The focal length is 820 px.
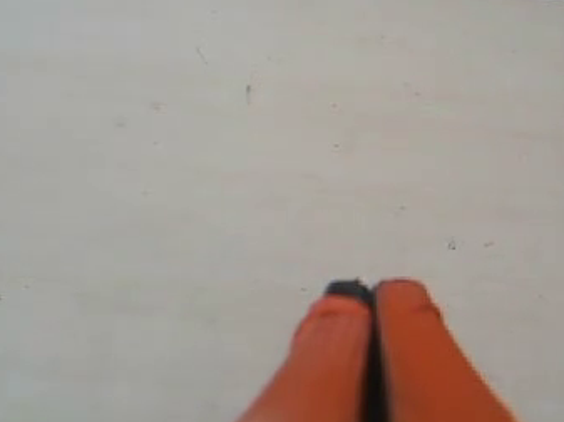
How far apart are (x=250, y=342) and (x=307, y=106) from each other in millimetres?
189

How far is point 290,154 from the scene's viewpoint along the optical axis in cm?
46.5

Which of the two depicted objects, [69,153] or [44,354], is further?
[69,153]

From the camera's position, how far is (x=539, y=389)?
0.337 meters

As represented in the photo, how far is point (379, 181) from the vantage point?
0.445 meters

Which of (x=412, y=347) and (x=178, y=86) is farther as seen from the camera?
(x=178, y=86)

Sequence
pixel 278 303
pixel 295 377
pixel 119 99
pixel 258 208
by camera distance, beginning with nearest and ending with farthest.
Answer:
1. pixel 295 377
2. pixel 278 303
3. pixel 258 208
4. pixel 119 99

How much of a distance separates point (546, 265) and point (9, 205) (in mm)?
268

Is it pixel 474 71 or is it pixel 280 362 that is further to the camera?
pixel 474 71

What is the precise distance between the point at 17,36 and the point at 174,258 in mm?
257

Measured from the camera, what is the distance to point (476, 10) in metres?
0.610

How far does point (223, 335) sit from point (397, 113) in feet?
0.650

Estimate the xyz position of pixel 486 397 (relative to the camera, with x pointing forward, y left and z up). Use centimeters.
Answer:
(8.7, -2.1, -1.9)

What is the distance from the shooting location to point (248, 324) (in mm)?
369

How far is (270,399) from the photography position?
3.42 inches

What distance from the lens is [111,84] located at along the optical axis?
526 millimetres

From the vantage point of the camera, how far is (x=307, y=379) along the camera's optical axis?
90mm

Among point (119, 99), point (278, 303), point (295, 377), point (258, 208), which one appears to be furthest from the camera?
point (119, 99)

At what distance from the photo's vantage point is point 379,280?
1.270 feet

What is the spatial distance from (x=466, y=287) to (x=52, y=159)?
233mm

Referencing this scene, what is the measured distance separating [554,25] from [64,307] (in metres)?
0.404

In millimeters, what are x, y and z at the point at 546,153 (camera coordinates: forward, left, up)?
(464, -152, 33)

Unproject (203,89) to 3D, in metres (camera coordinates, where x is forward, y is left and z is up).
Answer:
(0.520, 0.049, 0.076)
